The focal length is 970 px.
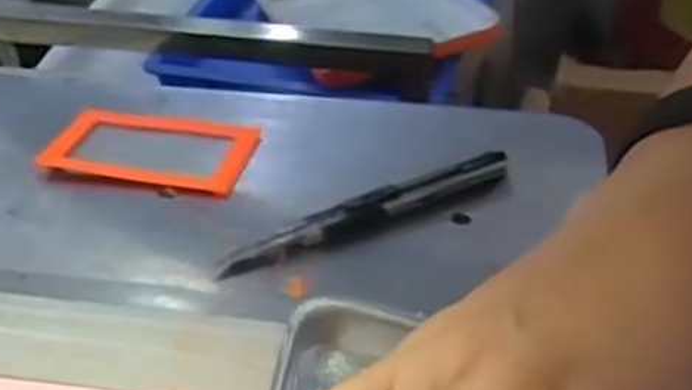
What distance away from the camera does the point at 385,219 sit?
0.457 meters

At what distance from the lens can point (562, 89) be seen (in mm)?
1056

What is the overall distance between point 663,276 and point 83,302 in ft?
0.836

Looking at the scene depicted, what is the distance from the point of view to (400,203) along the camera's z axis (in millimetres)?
462

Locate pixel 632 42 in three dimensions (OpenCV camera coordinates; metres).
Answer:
(0.498, -0.266, 1.680)

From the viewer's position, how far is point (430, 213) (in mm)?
467

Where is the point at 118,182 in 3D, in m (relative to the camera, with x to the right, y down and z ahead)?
(-0.115, -0.006, 0.493)

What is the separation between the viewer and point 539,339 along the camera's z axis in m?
0.235

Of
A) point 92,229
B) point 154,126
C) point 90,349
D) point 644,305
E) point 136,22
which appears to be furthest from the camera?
point 136,22

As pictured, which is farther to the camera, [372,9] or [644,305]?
[372,9]

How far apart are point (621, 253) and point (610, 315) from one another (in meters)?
0.024

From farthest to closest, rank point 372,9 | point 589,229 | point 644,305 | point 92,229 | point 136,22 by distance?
point 372,9, point 136,22, point 92,229, point 589,229, point 644,305

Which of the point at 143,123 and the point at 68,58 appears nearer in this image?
the point at 143,123

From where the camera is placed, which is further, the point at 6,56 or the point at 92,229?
the point at 6,56

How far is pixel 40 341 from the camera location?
1.297 feet

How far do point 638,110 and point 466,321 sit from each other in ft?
2.825

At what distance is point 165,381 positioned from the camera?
37.9 centimetres

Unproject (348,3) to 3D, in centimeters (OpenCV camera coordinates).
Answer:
(0.3, -20.4, 103.6)

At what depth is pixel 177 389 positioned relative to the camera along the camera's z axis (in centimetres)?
37.6

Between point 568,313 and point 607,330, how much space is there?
0.45 inches

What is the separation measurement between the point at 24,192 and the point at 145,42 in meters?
0.364

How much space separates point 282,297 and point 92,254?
97 mm

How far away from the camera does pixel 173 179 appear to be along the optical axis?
0.491 metres
